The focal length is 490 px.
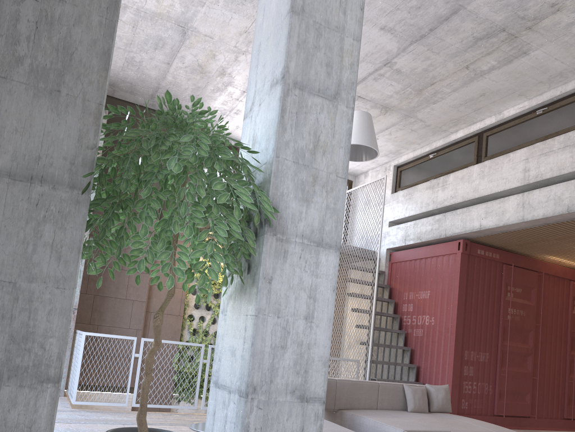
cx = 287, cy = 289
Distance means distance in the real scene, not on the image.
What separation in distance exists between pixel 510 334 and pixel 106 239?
8.18 meters

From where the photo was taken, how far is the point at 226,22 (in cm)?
633

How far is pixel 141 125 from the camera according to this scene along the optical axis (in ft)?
7.11

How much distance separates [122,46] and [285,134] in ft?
19.9

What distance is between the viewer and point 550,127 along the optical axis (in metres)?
7.06

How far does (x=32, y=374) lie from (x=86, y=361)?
7.01 m

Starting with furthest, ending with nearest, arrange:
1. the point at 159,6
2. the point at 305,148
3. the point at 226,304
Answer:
the point at 159,6, the point at 226,304, the point at 305,148

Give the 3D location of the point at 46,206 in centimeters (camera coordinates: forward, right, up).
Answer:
(181, -89, 31)

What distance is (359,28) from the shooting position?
8.23 ft

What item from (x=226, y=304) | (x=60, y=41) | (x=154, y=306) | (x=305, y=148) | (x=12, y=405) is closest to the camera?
(x=12, y=405)

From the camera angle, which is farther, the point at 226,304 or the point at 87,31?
the point at 226,304

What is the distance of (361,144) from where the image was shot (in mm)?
4579

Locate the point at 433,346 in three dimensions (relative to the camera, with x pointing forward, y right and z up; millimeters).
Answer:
(8502, 2526, -973)

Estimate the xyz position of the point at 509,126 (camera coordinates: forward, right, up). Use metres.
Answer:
(7.70, 3.46, 2.55)

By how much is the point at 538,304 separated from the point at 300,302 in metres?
8.23

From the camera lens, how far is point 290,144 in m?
2.29

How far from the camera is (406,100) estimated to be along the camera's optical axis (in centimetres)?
776

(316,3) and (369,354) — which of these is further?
(369,354)

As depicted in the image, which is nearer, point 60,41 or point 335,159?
point 60,41

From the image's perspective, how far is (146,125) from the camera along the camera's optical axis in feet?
7.17

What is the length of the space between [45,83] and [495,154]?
7.48m

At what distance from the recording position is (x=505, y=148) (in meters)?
7.73

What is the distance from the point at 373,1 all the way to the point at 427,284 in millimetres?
4792
